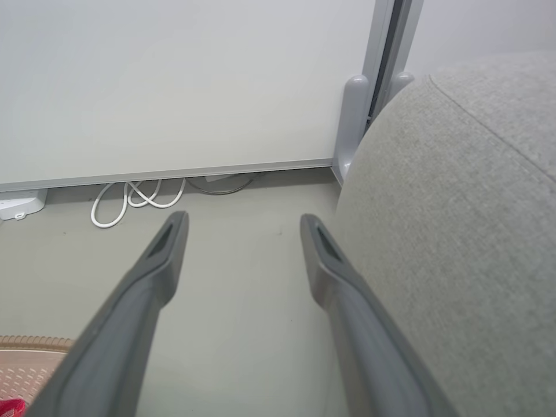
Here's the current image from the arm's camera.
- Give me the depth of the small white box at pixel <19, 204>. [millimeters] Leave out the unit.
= 542
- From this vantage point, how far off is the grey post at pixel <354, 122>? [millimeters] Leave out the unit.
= 532
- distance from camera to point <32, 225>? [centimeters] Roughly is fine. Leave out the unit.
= 54
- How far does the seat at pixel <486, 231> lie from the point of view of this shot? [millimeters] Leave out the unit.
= 142
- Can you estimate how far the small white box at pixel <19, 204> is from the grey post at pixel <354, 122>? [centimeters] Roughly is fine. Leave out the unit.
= 71
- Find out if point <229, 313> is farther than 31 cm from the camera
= Yes.
